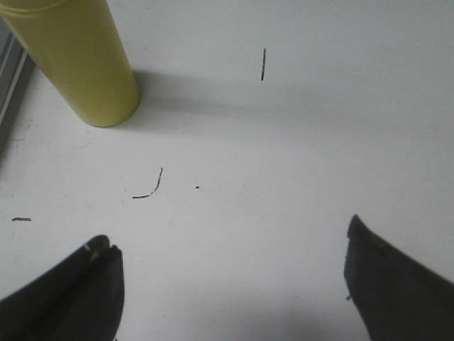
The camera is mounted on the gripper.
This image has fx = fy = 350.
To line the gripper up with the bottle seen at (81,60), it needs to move 10.1 cm left.
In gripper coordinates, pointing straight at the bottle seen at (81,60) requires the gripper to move up.
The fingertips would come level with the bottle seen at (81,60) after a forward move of 14.8 cm.
